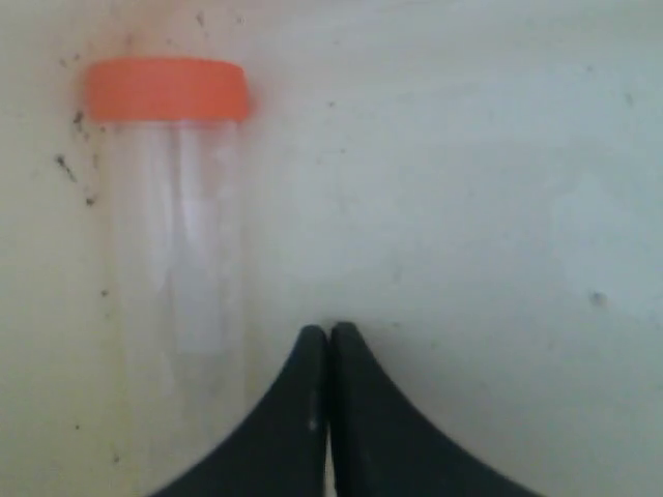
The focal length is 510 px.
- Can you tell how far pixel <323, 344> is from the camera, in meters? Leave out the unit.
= 0.11
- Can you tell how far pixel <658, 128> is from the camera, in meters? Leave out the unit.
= 0.10
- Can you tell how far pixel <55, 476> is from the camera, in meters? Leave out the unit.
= 0.13
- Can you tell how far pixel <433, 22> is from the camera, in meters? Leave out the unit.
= 0.11
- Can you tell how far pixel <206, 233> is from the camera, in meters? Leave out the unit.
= 0.12
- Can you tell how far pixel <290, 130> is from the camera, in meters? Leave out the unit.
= 0.12
